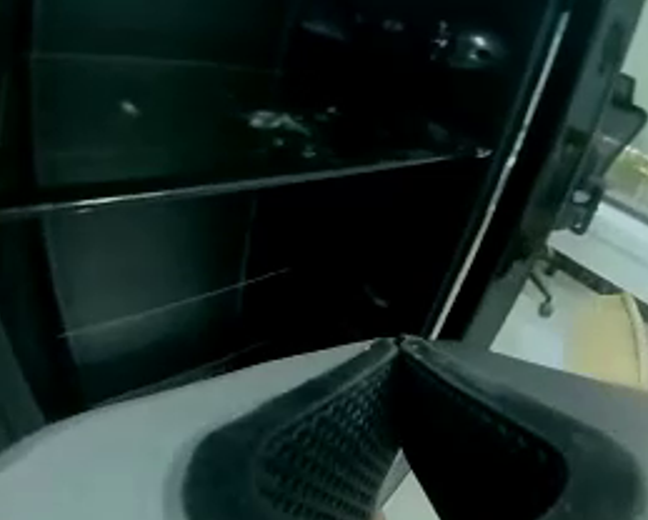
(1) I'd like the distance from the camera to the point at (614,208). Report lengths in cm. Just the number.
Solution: 166.2
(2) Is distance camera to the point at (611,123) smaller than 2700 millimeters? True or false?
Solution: true
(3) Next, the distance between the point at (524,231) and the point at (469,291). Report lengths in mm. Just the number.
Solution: 81
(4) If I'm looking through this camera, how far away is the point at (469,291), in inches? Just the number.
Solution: 13.8
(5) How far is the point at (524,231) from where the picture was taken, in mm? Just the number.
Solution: 299
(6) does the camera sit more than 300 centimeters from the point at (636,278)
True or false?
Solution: false
